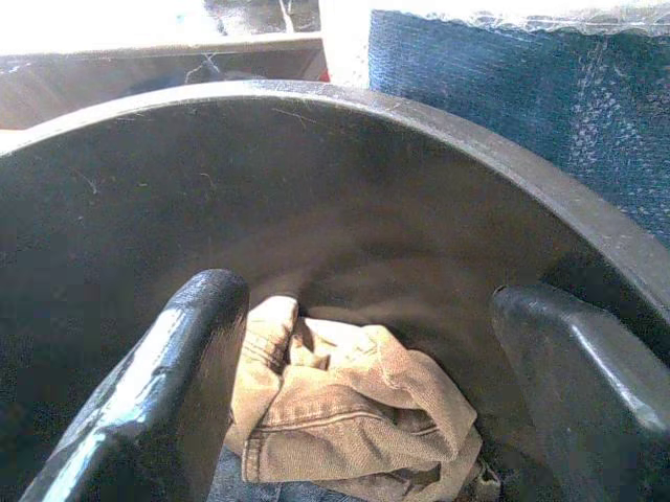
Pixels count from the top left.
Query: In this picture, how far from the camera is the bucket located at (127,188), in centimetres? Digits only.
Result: 17.4
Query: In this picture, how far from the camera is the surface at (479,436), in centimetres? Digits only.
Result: 20.8
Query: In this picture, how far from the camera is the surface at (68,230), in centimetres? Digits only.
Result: 18.5
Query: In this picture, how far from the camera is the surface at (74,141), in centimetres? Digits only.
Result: 15.1
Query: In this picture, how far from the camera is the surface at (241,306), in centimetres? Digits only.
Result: 9.4
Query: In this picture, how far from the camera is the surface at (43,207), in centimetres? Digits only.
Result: 17.0
